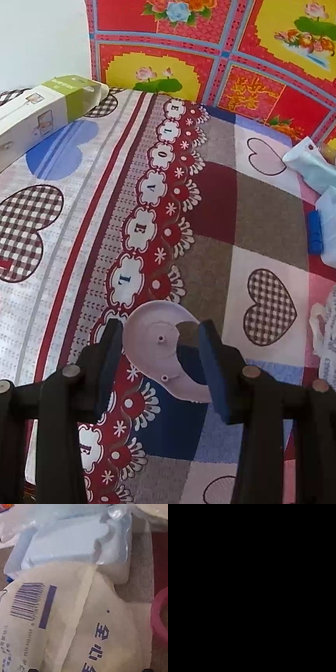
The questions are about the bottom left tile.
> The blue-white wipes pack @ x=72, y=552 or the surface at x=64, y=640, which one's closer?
The surface at x=64, y=640.
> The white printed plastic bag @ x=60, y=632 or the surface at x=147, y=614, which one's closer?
The white printed plastic bag @ x=60, y=632.
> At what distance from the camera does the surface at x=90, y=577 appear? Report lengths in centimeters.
About 12.7 centimeters.
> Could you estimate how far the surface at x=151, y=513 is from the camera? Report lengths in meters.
About 0.135 meters.
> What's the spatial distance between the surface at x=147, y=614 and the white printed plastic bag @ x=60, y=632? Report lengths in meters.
About 0.066 meters.
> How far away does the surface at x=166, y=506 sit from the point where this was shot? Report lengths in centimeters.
About 13.2 centimeters.
